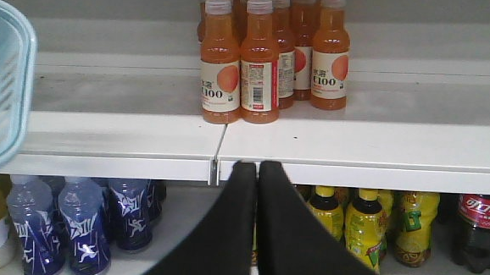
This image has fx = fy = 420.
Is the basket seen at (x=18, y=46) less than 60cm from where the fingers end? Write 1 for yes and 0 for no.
1

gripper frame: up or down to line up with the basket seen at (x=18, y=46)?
down

